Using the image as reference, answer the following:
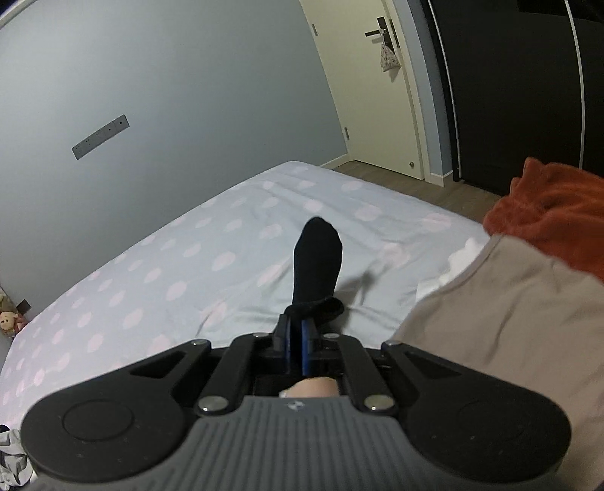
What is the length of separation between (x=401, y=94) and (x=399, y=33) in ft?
1.258

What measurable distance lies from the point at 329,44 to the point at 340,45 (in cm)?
11.2

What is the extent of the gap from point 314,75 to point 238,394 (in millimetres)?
2228

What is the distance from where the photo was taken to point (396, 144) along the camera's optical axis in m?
1.645

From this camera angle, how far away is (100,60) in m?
1.129

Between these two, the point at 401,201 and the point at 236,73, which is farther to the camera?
the point at 236,73

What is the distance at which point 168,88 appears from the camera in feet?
4.719

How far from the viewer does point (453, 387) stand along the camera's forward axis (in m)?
0.058

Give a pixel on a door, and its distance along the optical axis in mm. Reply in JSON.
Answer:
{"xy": [378, 94], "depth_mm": 1519}

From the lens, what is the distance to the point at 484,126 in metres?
1.104

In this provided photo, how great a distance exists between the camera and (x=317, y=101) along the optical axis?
1919 millimetres

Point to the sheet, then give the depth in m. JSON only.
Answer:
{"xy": [189, 264], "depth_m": 0.765}

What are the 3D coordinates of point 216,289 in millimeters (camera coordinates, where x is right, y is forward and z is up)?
(-186, 632, -79)

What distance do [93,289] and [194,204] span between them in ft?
3.380

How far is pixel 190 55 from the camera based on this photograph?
1.408 m

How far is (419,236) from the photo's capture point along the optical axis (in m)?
0.563

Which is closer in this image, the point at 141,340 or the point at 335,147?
the point at 141,340

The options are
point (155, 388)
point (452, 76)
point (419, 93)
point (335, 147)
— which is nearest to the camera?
point (155, 388)

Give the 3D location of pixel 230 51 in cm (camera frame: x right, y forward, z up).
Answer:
(-44.7, 150.5, 135.5)
